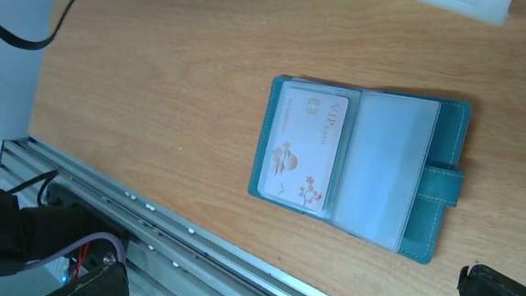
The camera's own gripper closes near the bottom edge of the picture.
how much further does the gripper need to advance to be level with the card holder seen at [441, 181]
The card holder seen at [441, 181]: 0.114 m.
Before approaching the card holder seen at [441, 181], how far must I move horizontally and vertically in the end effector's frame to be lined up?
Move 0.087 m to the right and 0.034 m down.
